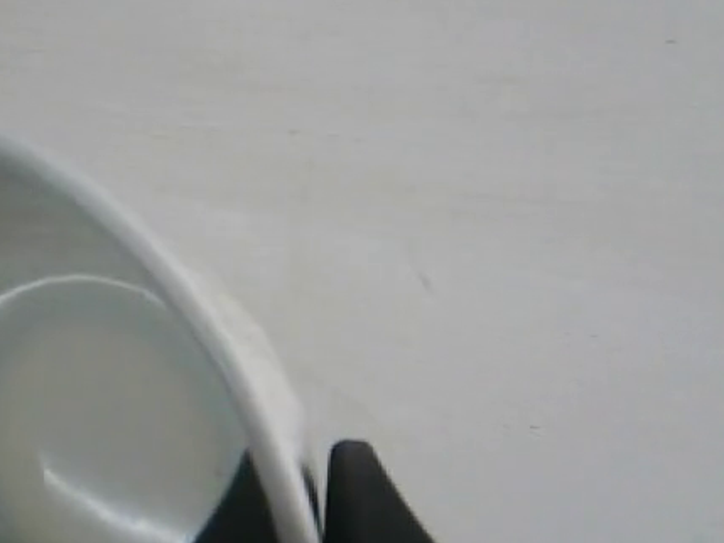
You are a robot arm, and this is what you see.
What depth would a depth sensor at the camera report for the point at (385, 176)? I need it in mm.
251 millimeters
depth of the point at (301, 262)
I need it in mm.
251 millimeters
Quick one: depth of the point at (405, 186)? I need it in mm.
250 millimeters
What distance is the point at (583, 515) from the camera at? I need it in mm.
230 millimeters
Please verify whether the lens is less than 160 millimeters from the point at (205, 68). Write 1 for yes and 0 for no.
0
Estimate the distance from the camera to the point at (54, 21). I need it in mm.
272 millimeters
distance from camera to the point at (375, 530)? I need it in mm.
91 millimeters
